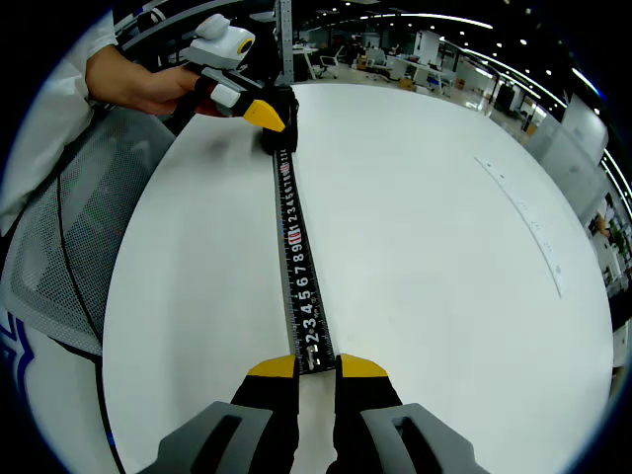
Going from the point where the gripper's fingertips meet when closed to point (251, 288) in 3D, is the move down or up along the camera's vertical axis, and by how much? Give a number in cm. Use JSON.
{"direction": "up", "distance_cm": 3.3}

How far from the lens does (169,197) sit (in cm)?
20.8

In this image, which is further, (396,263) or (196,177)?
(196,177)

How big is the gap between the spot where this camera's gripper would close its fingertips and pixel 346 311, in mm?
31

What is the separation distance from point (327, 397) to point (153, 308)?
160 millimetres

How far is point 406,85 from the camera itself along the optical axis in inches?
112.76

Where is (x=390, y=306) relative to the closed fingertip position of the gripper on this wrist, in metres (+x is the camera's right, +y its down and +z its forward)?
(0.049, -0.020, 0.021)

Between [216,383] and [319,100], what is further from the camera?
[319,100]

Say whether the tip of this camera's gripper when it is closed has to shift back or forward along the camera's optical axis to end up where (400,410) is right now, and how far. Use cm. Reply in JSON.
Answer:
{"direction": "back", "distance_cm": 7.5}

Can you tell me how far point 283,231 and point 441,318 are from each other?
0.149 meters

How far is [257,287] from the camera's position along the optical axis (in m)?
0.153

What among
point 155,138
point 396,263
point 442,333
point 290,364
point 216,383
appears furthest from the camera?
point 155,138

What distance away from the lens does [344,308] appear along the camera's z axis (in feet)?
0.478

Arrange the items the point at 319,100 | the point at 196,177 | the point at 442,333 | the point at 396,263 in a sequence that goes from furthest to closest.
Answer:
the point at 319,100 > the point at 196,177 > the point at 396,263 > the point at 442,333

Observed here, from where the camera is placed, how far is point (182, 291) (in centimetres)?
14.7

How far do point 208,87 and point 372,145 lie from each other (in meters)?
0.236

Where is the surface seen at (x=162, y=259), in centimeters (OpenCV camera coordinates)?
(-15.2, 0.8, 16.2)

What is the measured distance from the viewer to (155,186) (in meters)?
0.228

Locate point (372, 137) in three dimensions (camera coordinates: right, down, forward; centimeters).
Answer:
(7.9, -16.6, 26.8)

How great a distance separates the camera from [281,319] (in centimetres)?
14.1

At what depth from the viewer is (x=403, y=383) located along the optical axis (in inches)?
4.59

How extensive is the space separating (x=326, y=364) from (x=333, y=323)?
0.035 meters

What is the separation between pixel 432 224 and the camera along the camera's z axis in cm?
18.6

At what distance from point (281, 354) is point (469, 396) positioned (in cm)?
15.6

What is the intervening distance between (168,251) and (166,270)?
0.83 inches

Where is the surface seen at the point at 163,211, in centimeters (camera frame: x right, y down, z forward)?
(-18.4, -4.6, 19.5)

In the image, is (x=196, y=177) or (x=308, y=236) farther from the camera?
(x=196, y=177)
